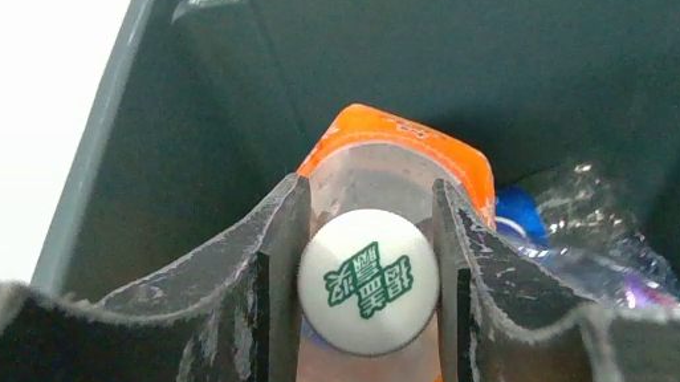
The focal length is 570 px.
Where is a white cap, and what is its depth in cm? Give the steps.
Pixel: (367, 280)
Edges: (369, 210), (369, 356)
Apparent span = 356 − 210 = 146 px
Actual span ≈ 2.8 cm
Depth = focal length × actual span ÷ apparent span = 570 × 2.8 ÷ 146 = 10.9 cm
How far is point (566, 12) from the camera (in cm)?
28.5
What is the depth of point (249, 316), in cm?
8.1
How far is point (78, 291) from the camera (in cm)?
17.6
